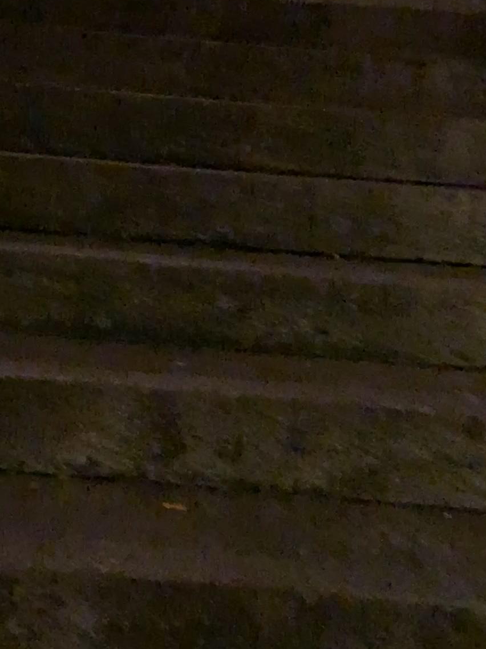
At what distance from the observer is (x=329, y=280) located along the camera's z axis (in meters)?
1.83

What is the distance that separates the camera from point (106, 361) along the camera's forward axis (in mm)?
1560

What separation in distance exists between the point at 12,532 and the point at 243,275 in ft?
2.39

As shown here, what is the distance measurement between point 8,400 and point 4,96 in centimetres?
117

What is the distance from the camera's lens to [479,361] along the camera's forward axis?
1.73 meters

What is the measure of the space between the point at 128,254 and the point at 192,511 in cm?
58

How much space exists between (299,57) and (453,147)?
1.89 feet

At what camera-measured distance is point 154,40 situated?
2695mm

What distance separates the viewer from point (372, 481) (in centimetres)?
148

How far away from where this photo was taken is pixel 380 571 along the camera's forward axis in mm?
1252

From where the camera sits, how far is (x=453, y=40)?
9.59ft

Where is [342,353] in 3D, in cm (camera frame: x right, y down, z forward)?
(19, 5, 171)

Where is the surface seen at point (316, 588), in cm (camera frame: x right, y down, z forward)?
(10, 35, 119)

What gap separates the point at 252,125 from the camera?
2.31 meters

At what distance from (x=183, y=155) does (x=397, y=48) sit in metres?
1.02

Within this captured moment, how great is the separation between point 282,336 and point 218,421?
320 millimetres

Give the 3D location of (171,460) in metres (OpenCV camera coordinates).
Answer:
(-0.12, 0.22, 1.47)

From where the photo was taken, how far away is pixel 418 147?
2369mm
